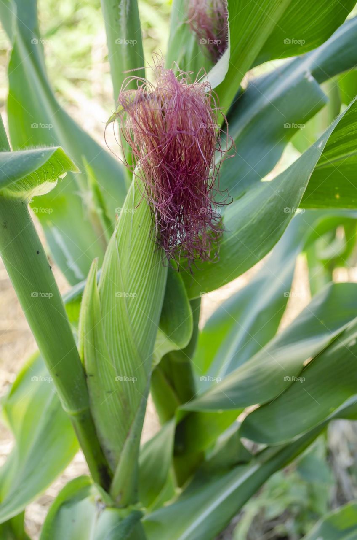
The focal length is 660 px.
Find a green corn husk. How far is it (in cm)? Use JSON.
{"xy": [122, 337], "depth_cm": 42.9}
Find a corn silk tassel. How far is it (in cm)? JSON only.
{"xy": [176, 159], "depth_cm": 40.6}
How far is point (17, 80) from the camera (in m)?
0.525
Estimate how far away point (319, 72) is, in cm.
51.9
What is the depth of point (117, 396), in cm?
44.6
